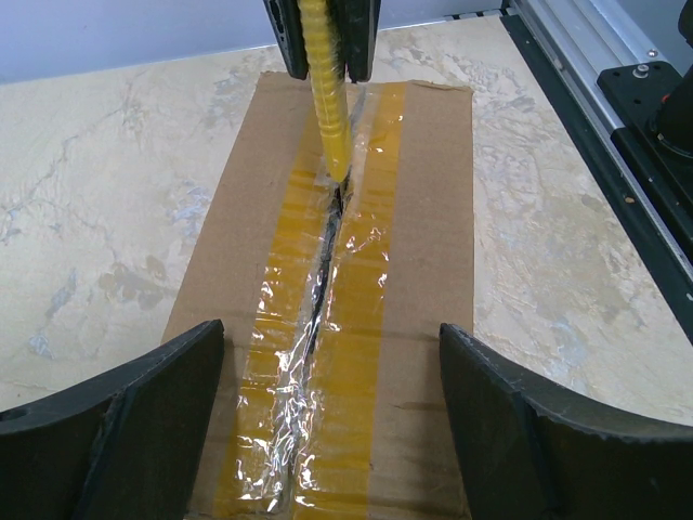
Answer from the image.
| pixel (351,332) z distance from camera | 154 mm |
| distance camera to pixel (139,220) | 359 mm |
| pixel (429,237) depth | 172 mm |
| depth at pixel (246,334) | 154 mm |
